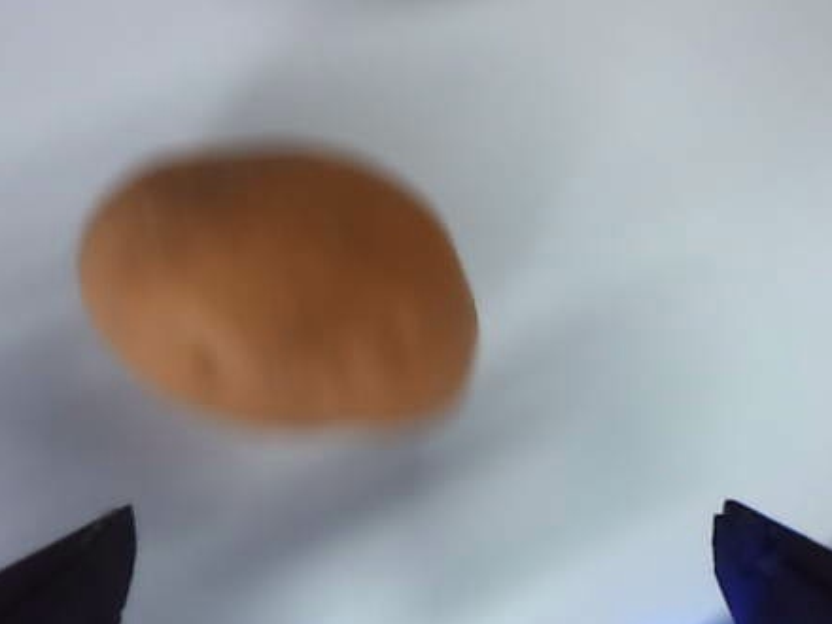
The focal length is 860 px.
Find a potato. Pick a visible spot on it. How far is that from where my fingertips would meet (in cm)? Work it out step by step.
Where the fingertips would meet: pixel (428, 534), depth ≈ 13.3 cm
Potato: pixel (278, 286), depth ≈ 16.8 cm
Ahead = object depth - fingertip depth = 16.8 - 13.3 = 3.5 cm
Right of the fingertips ≈ -2.9 cm
Down from the fingertips ≈ -4.1 cm
Straight-line distance = sqrt(ahead^2 + right^2 + down^2) = sqrt(3.5^2 + (-2.9)^2 + (-4.1)^2) = 6.1 cm
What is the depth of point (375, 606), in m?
0.229
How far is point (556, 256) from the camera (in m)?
0.249
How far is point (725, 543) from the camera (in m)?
0.119
